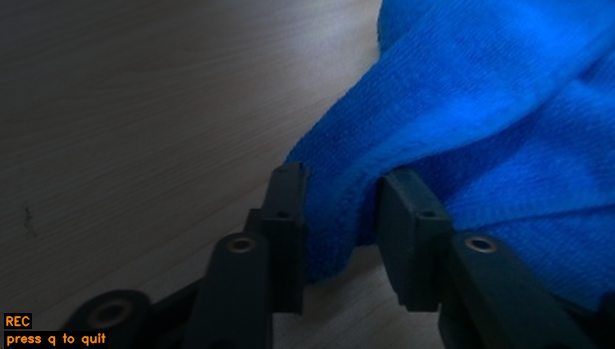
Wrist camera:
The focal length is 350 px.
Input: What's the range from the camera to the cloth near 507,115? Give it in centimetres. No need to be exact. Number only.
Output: 10
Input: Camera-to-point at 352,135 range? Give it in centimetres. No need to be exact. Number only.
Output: 10
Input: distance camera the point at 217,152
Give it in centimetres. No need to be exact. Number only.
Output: 15
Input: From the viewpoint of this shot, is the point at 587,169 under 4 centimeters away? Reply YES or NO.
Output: NO
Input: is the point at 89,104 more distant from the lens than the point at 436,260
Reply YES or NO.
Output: YES
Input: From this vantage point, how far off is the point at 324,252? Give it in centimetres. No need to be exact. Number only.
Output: 9
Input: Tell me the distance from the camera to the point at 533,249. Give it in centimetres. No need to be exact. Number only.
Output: 9
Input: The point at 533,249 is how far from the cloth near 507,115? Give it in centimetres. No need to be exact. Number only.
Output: 4
